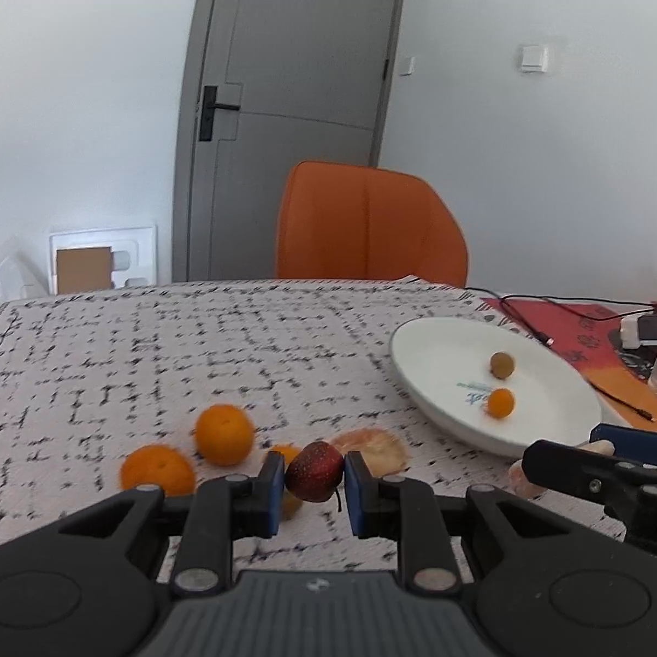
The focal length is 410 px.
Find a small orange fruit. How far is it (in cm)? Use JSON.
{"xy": [225, 430], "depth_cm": 23.8}
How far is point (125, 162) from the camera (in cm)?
132.3
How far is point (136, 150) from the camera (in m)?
1.318
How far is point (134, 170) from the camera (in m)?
1.355
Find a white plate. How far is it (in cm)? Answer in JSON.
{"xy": [440, 356], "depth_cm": 38.5}
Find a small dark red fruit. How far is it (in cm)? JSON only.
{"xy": [313, 477], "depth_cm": 13.5}
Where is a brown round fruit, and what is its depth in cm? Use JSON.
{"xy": [501, 363], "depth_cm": 37.8}
